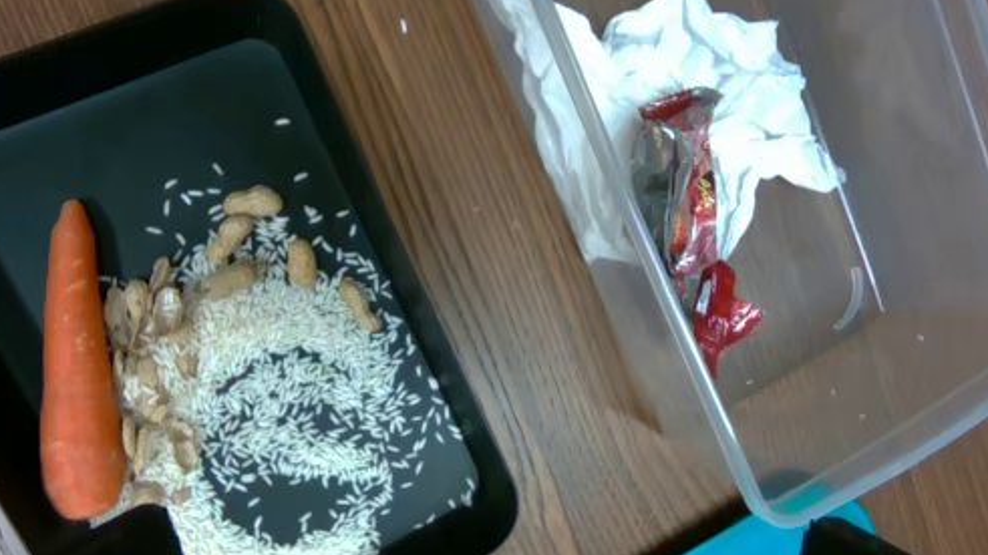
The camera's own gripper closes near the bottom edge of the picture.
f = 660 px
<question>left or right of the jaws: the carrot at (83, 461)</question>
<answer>left</answer>
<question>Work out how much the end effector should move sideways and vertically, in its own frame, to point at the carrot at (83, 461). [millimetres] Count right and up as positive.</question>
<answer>(-169, -102)</answer>
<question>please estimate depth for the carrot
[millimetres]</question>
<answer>269</answer>
